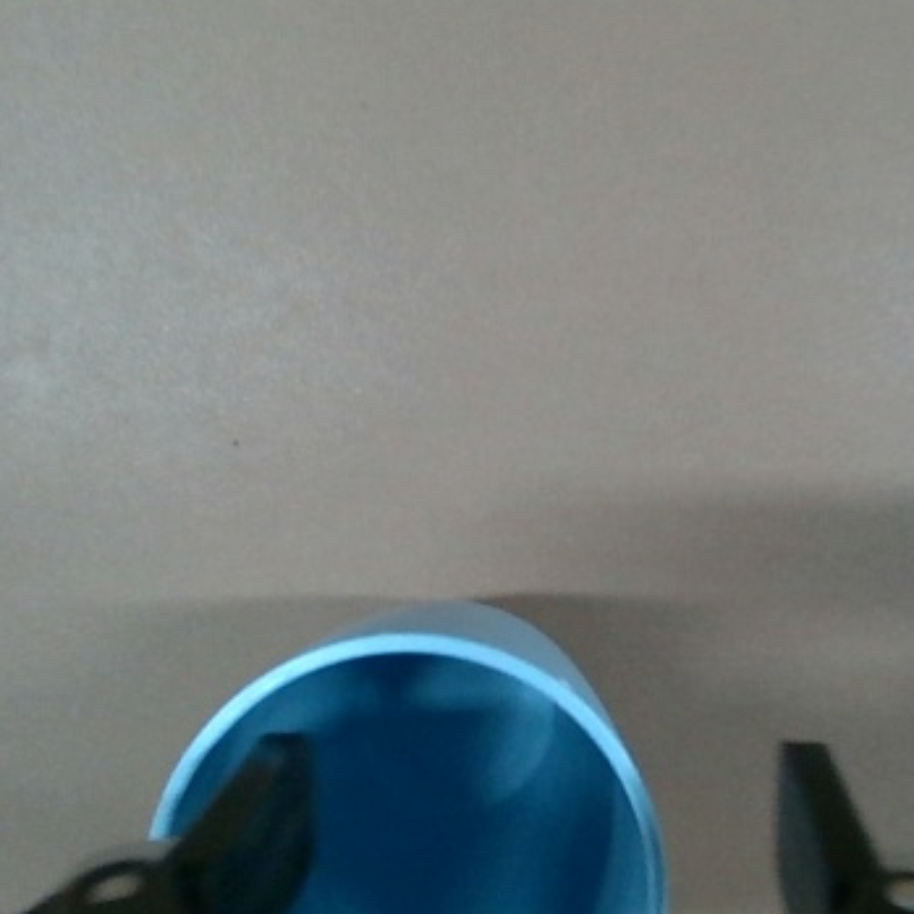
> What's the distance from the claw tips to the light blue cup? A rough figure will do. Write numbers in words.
seven centimetres
